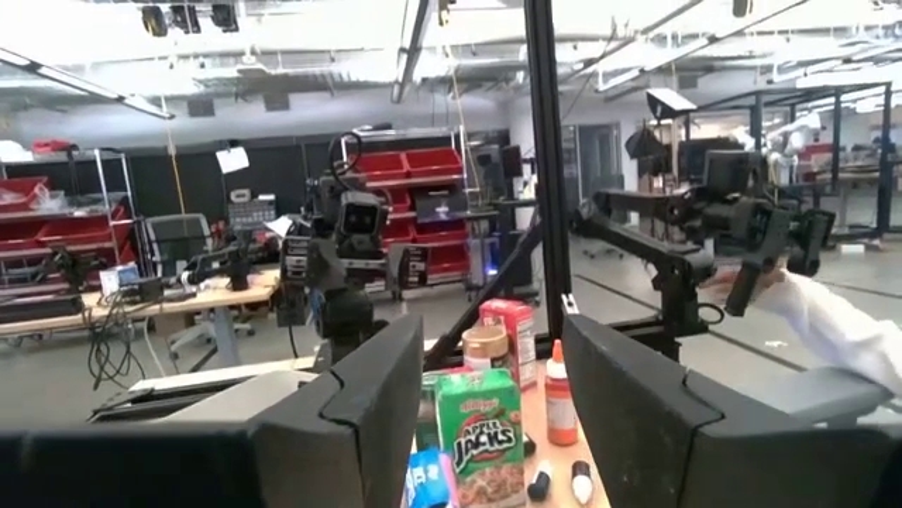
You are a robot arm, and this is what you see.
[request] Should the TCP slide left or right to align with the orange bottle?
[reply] right
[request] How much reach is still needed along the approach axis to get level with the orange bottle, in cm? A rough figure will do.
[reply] ~33cm
